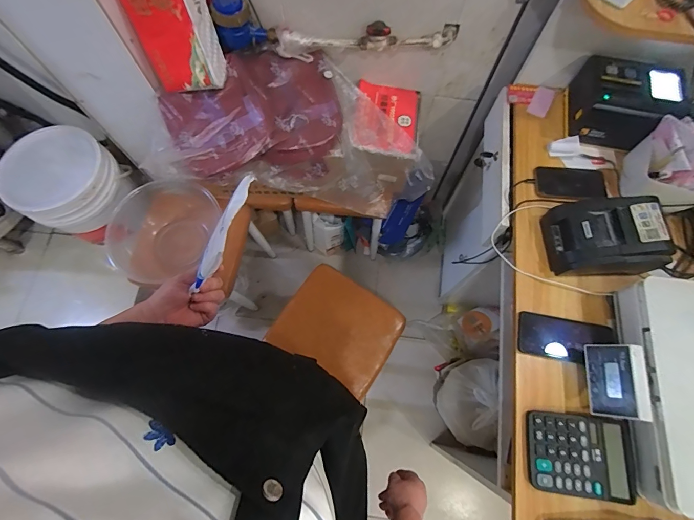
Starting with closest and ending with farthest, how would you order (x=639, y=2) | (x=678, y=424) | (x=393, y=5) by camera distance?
(x=678, y=424) → (x=639, y=2) → (x=393, y=5)

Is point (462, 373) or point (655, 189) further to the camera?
point (462, 373)

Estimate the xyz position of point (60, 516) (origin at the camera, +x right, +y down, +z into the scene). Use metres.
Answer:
(-0.130, 0.116, 0.164)

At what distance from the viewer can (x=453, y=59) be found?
0.906 meters

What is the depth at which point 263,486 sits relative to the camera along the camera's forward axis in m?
0.225

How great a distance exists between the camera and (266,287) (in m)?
1.464

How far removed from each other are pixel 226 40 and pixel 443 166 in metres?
0.833

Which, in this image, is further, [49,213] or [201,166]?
[49,213]

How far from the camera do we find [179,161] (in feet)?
2.683

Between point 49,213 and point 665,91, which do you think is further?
point 49,213

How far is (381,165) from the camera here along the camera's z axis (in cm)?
97.6

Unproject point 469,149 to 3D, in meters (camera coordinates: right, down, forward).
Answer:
(0.419, -0.381, 1.247)

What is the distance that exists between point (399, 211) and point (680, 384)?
852 mm

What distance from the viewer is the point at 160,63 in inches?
30.92

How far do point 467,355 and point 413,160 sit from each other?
721 mm

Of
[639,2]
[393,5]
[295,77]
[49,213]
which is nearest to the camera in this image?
[639,2]

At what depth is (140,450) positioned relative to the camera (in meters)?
0.212

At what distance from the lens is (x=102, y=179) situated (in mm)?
1071

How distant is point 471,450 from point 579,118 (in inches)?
39.90

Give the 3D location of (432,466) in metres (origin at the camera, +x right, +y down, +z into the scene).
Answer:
(0.300, 0.721, 1.271)

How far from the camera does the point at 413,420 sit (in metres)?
1.315

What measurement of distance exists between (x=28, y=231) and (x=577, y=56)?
1.818 m

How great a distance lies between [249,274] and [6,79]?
99.3 cm
